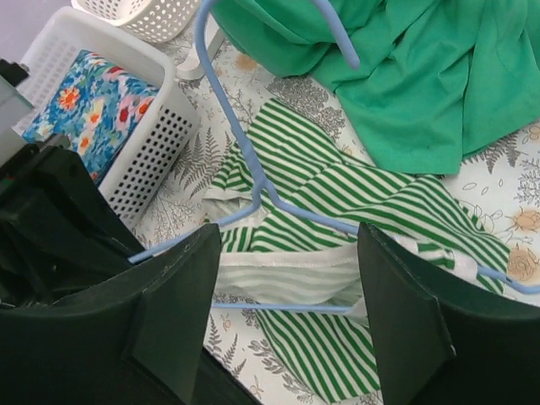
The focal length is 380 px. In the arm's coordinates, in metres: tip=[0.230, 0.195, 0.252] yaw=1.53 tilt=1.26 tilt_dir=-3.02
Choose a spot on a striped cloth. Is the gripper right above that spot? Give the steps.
Striped cloth: at (328, 356)
Going straight down, the gripper lands at: (403, 280)
Gap right in the image ≈ -0.070 m
Gap up in the image ≈ -0.068 m
Image right, in the arm's axes = (cos(yaw), sin(yaw)) = (cos(1.53), sin(1.53)) = (0.041, 0.999)
Image up, in the arm's axes = (-sin(yaw), cos(yaw)) = (-0.999, 0.041)
Move = gap right * image right + gap up * image up = -0.070 * (0.041, 0.999) + (-0.068) * (-0.999, 0.041) = (0.065, -0.073) m
New position = tip + move = (0.230, 0.195) + (0.065, -0.073) = (0.295, 0.122) m
Length of the move = sqrt(0.065^2 + (-0.073)^2) = 0.098 m
Lined up (within 0.02 m)? 0.098 >= 0.02, so no
